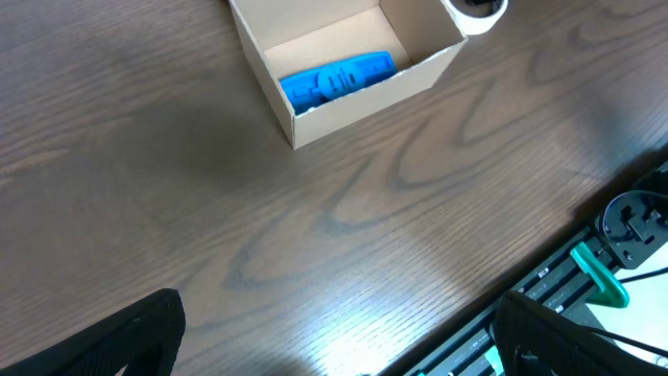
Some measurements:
From the viewpoint of this photo, the spot at (150, 338) is 3 inches away.
From the viewpoint of this photo, the spot at (130, 227) is 14 inches away.
From the viewpoint of this photo, the spot at (9, 28) is 15 inches away.
From the viewpoint of this photo, the spot at (316, 185) is 15 inches away.
From the viewpoint of this photo, the spot at (129, 343) is 3 inches away.
From the viewpoint of this photo, the spot at (539, 346) is 3 inches away.
